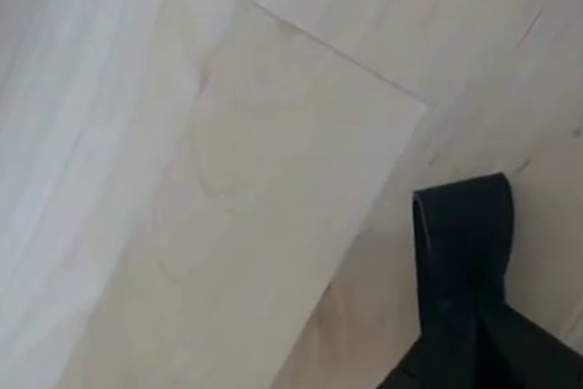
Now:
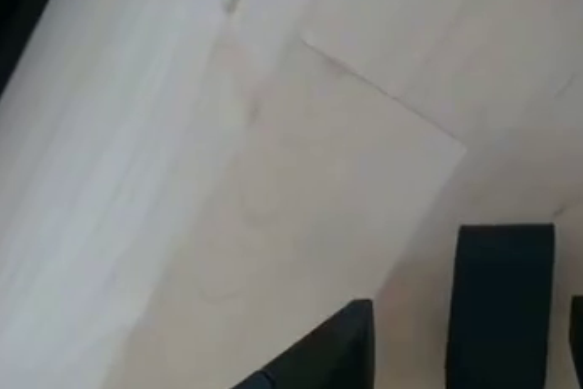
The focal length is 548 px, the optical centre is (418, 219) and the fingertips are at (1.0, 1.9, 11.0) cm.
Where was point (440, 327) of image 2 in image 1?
[407, 295]
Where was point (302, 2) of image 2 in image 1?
out of view
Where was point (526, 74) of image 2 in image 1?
[484, 27]
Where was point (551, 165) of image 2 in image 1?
[513, 120]
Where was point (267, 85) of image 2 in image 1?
[218, 49]
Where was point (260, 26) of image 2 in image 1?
out of view
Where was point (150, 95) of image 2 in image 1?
[96, 64]
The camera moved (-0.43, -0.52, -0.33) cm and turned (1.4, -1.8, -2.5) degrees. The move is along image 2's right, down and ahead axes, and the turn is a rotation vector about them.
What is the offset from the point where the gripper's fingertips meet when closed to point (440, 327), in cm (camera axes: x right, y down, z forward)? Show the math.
Match in image 1: (407, 295)
Lens distortion: small
With the camera's turn undone = (407, 295) rotated by (-1.4, 1.8, 2.5) degrees = (421, 308)
Shift in x = 421 - 440 = -19 px
Pixels from centre = 421 - 418 = 3 px
Depth = (focal length · move right - pixels from centre · move ahead) / shift = (548 · (-0.43) - 3 · (-0.33)) / (-19) = (-235.64 - (-0.99)) / (-19) = -234.65 / (-19) = 12.3 cm
Right of the camera = (x - centre x) · depth / focal length = (440 - 418) · 12.3 / 548 = 0.5 cm
Down from the camera = (y - centre y) · depth / focal length = (327 - 219) · 12.3 / 548 = 2.4 cm
From the fingertips = (right, down, depth) - fingertips = (0.5, 2.4, 12.3) - (1.0, 1.9, 11.0) = (-0.5, 0.5, 1.3) cm
Between the fingers? maybe
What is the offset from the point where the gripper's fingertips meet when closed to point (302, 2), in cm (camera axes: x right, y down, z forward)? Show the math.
Match in image 1: out of view, so can't triangulate
Depth by eye ≈ 12.2 cm
Right of the camera = (x - centre x) · depth / focal length = (302 - 418) · 12.2 / 548 = -2.6 cm
Down from the camera = (y - centre y) · depth / focal length = (2 - 219) · 12.2 / 548 = -4.8 cm
From the fingertips = (right, down, depth) - fingertips = (-2.6, -4.8, 12.2) - (1.0, 1.9, 11.0) = (-3.6, -6.7, 1.2) cm
Between the fingers? no
